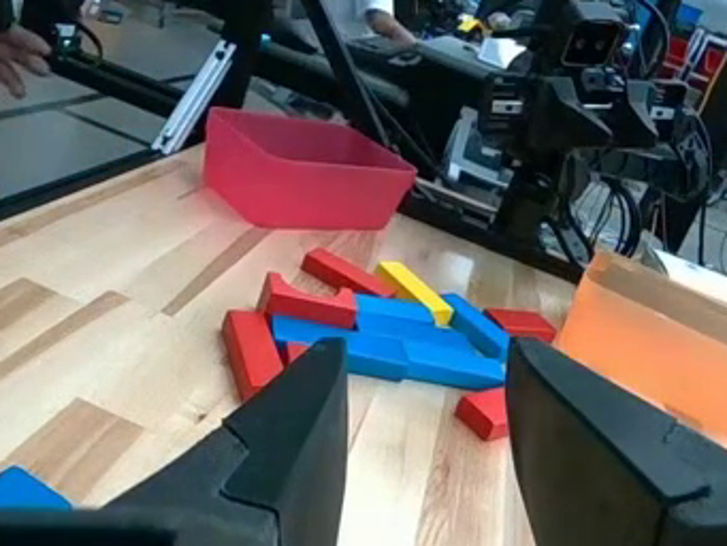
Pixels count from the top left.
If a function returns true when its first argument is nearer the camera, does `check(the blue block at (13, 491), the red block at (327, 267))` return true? yes
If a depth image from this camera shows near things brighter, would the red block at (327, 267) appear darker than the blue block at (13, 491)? yes
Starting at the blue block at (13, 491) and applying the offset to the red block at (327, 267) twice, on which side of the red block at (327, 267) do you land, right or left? right
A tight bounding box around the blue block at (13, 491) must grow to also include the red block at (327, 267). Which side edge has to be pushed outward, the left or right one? right
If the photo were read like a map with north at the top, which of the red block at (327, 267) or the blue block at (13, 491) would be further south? the blue block
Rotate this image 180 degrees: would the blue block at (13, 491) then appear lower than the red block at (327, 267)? no
